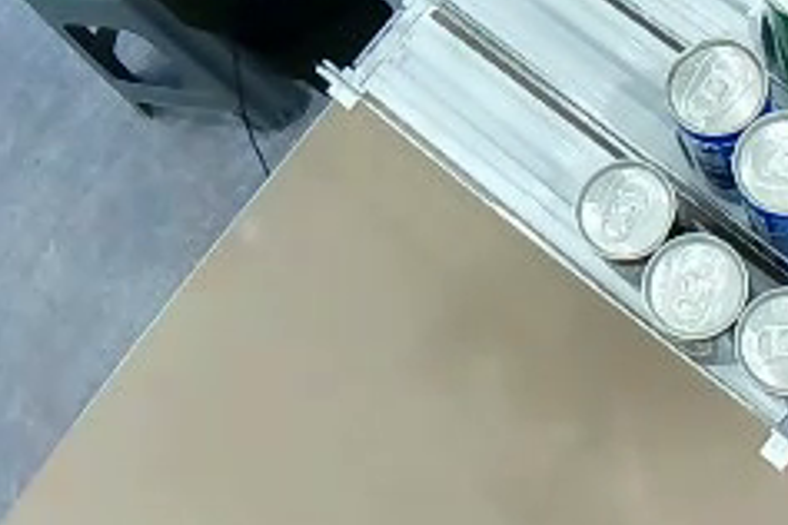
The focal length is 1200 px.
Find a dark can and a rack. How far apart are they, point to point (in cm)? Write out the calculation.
Dark can: pixel (719, 78), depth ≈ 57.9 cm
Rack: pixel (520, 68), depth ≈ 76.0 cm
Offset across the image ≈ 10.5 cm
Depth offset = 76.0 - 57.9 = 18.1 cm
Distance = √(offset across the image² + depth offset²) = √(10.5² + 18.1²) = 20.9 cm
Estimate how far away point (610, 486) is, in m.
0.683
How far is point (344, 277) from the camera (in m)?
0.753
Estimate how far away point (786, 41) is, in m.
0.607
